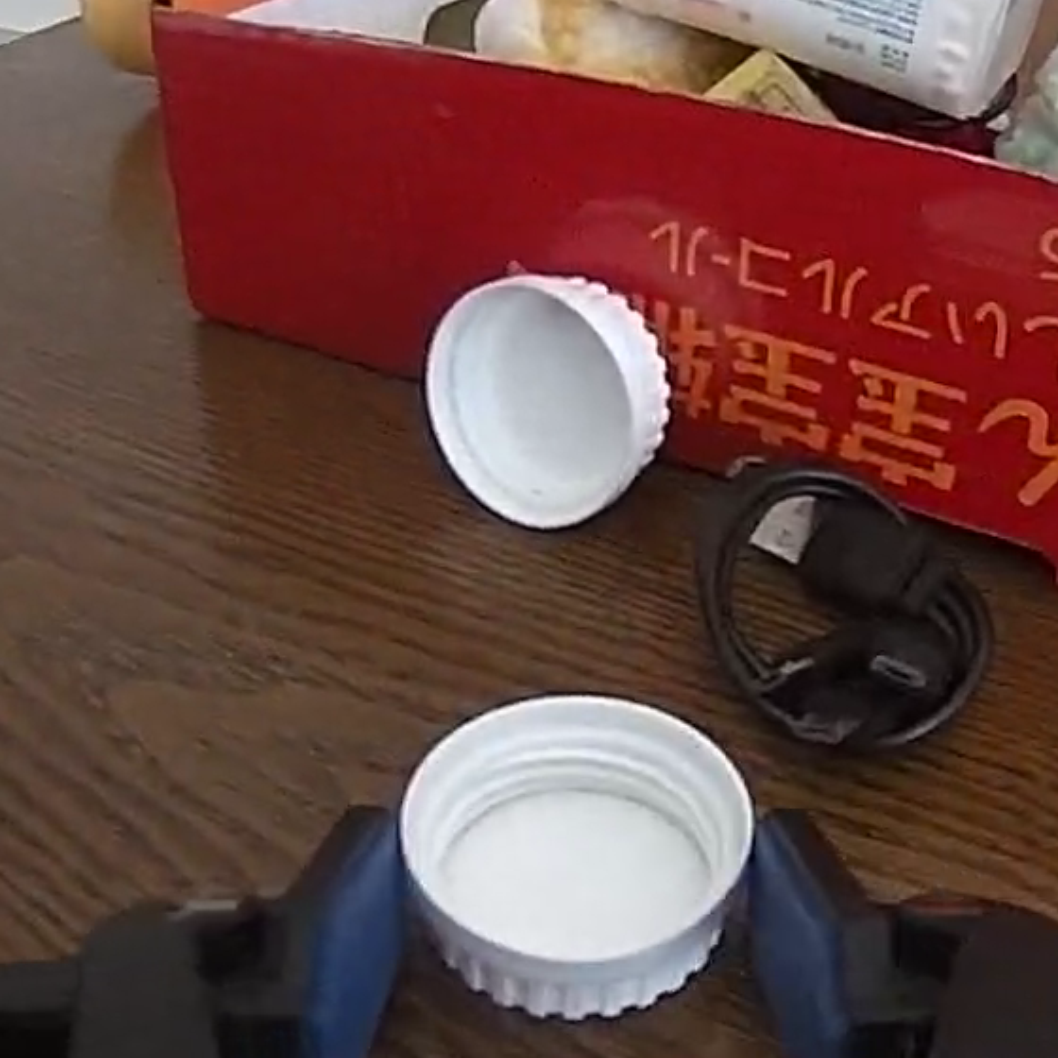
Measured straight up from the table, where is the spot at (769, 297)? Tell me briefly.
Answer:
Its height is 4.0 cm.
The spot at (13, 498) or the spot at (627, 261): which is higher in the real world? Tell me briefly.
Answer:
The spot at (627, 261) is higher.
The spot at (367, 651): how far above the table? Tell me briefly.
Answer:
Its height is 0.0 cm.
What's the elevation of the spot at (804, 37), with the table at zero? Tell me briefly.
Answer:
It's 6.9 cm up.
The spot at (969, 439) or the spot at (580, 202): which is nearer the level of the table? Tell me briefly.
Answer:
The spot at (969, 439) is lower.
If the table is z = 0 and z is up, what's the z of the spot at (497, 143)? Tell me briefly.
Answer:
It's 5.6 cm up.
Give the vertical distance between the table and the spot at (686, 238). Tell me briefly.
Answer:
Its height is 4.7 cm.
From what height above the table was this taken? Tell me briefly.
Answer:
The camera is at 13.8 cm.
